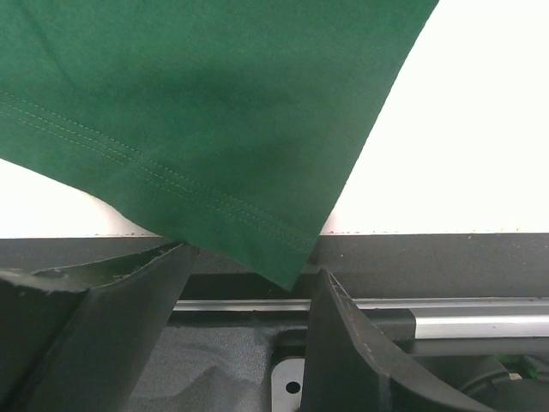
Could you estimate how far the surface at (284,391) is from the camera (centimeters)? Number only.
14.4
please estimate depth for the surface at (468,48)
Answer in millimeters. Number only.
119
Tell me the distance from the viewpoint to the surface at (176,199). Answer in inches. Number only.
5.2
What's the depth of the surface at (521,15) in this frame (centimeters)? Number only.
11.8
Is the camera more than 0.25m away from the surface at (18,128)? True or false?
false
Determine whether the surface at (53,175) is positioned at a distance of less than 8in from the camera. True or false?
true
